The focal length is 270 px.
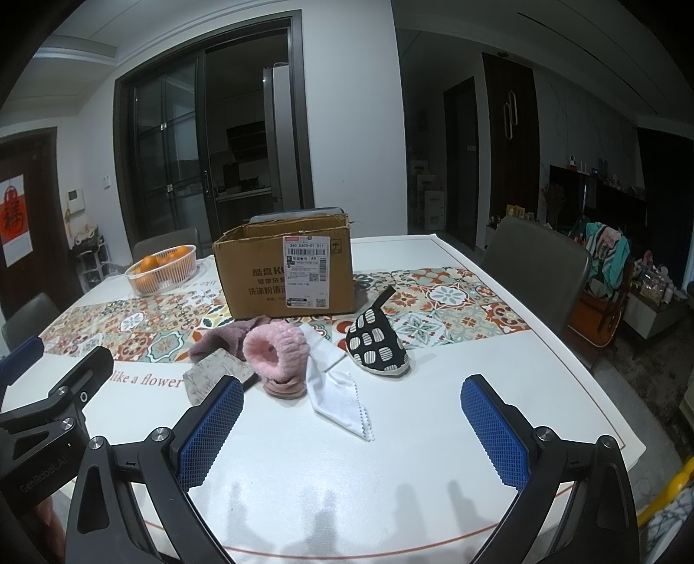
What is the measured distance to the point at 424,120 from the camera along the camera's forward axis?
10.492ft

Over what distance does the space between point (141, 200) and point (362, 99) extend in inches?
72.47

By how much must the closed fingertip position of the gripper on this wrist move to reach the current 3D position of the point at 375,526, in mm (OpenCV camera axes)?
(20, 159, 39)

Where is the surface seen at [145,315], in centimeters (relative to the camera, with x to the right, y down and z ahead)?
(-51.6, 4.2, 52.5)

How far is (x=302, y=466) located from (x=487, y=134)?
3011mm

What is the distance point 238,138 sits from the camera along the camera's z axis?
3.060 metres

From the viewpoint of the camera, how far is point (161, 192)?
5.146 ft

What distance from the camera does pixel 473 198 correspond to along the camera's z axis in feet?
9.090

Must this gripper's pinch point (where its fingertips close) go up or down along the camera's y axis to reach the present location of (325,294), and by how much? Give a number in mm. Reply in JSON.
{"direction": "up", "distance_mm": 43}

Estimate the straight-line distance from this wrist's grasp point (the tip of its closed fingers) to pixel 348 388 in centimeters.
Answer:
20.6

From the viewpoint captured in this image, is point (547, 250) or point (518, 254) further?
point (518, 254)

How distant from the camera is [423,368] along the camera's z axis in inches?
13.46

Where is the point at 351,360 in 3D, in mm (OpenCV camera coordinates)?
(1, 87, 368)

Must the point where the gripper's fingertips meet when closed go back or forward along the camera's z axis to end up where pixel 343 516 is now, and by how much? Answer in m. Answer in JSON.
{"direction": "forward", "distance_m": 0.050}

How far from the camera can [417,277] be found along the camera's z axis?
0.598 m

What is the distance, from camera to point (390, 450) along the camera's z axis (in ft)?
0.789

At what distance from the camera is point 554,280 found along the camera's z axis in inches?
17.31

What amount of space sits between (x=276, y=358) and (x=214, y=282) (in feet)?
1.521

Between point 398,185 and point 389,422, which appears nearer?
point 389,422

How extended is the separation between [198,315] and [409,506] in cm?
52.3

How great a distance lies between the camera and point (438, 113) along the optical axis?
2998mm

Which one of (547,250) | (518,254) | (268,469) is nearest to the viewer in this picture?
(268,469)

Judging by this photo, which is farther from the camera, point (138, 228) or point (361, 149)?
point (138, 228)

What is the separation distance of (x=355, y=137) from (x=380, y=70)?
1.682 feet

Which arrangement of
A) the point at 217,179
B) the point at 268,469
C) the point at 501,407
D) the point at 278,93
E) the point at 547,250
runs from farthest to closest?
the point at 217,179, the point at 278,93, the point at 547,250, the point at 268,469, the point at 501,407

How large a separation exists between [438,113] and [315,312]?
153.53 inches

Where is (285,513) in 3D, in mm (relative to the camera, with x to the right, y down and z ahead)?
(-60, 195, 180)
